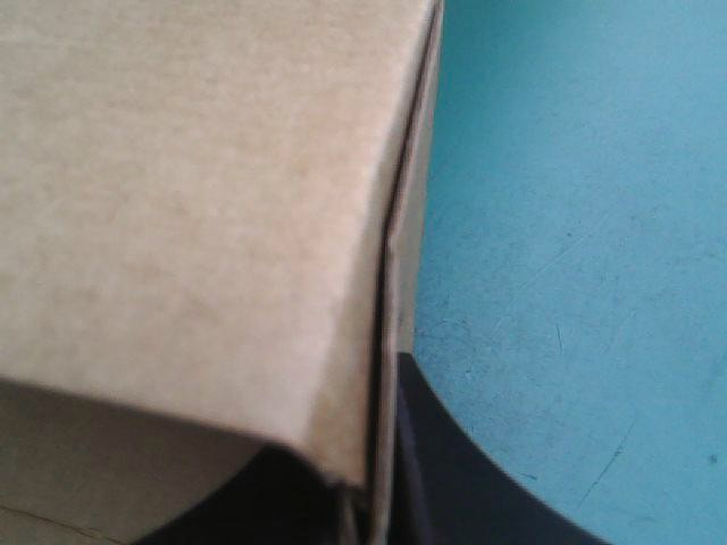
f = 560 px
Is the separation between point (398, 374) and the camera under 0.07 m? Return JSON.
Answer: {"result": false}
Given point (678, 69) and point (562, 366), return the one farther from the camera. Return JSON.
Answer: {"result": "point (678, 69)"}
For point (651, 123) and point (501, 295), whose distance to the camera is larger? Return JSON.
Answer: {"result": "point (651, 123)"}
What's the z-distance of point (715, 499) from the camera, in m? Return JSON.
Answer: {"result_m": 0.228}
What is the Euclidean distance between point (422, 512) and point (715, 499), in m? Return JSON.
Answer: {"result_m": 0.223}
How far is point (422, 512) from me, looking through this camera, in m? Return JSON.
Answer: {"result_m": 0.066}
